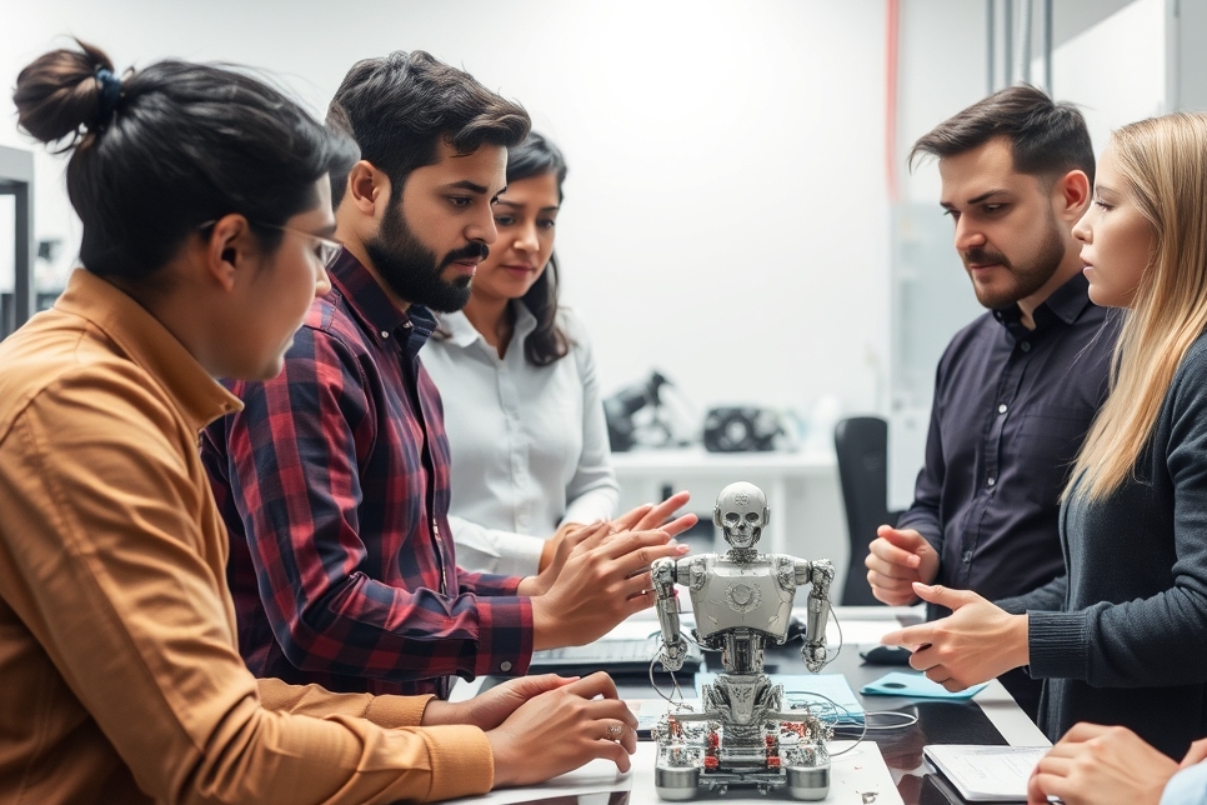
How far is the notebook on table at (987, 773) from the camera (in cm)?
145.5
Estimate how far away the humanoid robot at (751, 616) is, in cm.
149.7
